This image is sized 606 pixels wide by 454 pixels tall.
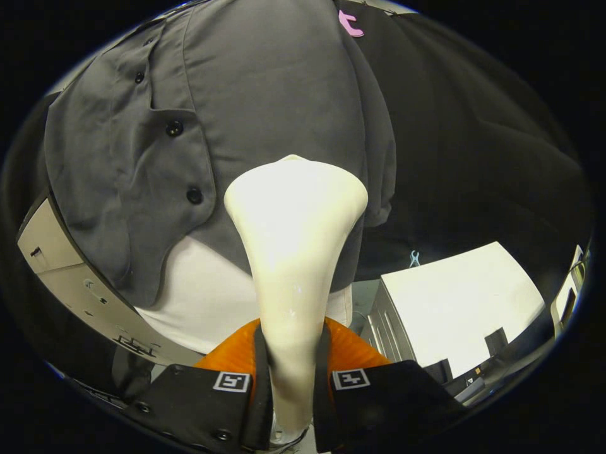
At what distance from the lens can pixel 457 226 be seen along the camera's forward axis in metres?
0.885

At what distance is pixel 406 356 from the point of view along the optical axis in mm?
347

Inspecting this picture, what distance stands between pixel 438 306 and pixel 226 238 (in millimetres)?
544

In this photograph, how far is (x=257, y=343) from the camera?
9.3 cm

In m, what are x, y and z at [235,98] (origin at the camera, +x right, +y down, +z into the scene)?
(-0.057, -0.130, 0.140)

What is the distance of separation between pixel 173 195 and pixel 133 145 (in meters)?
0.081

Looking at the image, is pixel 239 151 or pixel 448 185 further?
pixel 448 185

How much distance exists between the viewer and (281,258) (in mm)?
118

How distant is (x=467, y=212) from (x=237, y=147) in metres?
1.110

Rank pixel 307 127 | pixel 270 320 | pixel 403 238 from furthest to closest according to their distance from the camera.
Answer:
pixel 403 238 → pixel 307 127 → pixel 270 320

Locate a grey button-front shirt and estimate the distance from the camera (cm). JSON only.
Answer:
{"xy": [235, 108], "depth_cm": 14.5}

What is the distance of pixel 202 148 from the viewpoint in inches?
6.05

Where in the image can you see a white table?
(463,302)

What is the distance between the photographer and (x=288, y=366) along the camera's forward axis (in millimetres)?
90

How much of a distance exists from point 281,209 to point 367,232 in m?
1.001

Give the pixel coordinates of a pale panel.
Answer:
(72, 277)

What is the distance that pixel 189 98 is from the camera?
5.12 inches

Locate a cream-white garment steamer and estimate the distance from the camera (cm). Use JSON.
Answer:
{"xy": [293, 252], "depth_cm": 11.8}

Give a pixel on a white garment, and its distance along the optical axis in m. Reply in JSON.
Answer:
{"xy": [198, 296], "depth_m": 0.219}

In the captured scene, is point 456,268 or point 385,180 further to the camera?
point 456,268

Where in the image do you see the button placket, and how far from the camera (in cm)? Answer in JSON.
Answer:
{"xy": [184, 161], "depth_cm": 15.5}

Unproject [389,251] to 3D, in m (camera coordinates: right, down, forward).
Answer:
(0.505, 0.158, 1.129)

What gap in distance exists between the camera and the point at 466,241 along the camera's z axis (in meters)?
0.883
